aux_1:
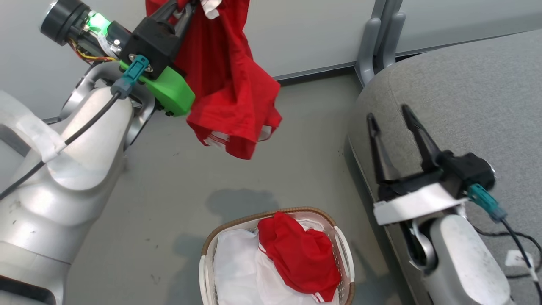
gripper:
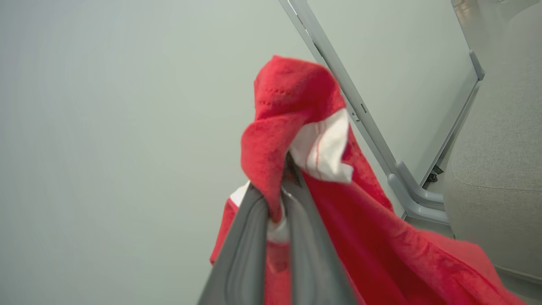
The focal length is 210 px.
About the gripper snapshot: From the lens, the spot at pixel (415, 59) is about 29.6 inches away.
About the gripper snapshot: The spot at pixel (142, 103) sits 13.5 inches from the camera.
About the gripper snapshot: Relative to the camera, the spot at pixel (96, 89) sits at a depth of 12.4 inches.
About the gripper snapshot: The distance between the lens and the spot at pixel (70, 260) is 11.4 inches.
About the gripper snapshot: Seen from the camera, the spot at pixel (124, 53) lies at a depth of 13.1 inches.
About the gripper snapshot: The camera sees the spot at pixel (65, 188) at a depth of 11.3 inches.
